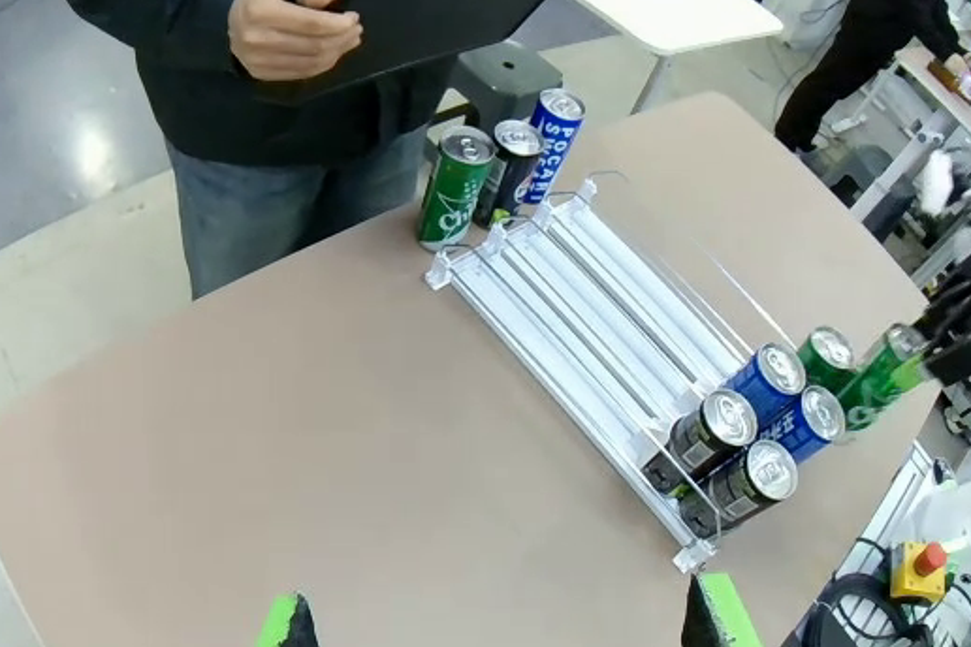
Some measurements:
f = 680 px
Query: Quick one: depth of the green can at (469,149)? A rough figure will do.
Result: about 59 cm
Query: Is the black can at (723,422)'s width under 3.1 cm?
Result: nope
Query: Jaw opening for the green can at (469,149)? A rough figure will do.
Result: about 5 cm
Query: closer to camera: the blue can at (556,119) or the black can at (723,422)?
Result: the black can
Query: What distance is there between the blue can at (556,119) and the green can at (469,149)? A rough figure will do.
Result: about 12 cm
